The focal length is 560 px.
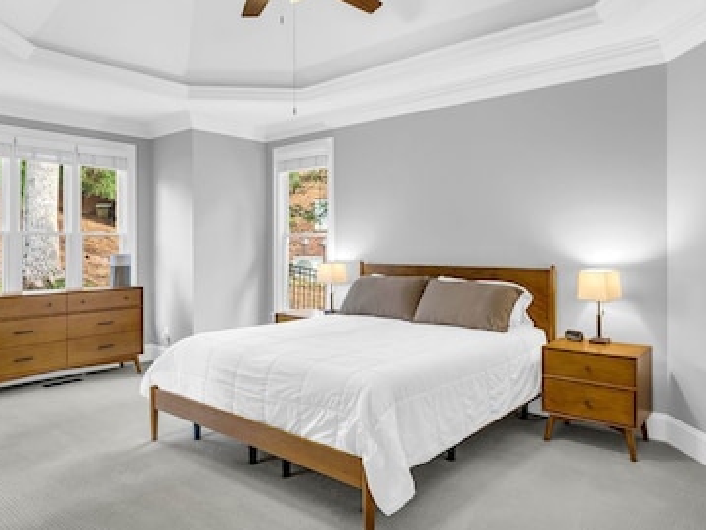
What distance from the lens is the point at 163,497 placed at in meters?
3.01

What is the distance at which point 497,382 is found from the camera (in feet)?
11.1

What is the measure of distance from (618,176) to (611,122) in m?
0.40

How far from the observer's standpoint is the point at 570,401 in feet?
11.5

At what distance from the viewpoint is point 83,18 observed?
411 centimetres

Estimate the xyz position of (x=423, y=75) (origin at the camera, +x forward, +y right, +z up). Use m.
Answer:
(4.37, 0.57, 1.53)

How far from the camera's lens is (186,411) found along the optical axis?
142 inches

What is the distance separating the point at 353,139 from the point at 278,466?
3376 mm

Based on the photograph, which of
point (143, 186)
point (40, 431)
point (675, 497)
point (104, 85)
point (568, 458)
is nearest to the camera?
point (675, 497)

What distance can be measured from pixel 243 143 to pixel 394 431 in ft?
14.9

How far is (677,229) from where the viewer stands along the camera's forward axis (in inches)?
135

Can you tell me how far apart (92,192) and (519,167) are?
4.42 meters

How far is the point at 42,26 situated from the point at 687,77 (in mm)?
4412

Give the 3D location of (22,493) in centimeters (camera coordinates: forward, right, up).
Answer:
(312, -173, -120)

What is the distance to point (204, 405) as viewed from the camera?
3.45m

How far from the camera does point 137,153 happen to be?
6.31 m

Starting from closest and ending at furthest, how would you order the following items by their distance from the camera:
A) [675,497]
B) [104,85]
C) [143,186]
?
1. [675,497]
2. [104,85]
3. [143,186]

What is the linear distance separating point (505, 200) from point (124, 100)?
3646 millimetres

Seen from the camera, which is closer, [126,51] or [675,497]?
[675,497]

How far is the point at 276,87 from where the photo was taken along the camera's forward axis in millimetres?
5143

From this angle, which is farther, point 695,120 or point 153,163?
point 153,163

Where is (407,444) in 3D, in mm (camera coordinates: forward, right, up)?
(2686, 270, -856)

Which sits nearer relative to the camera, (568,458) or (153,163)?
(568,458)
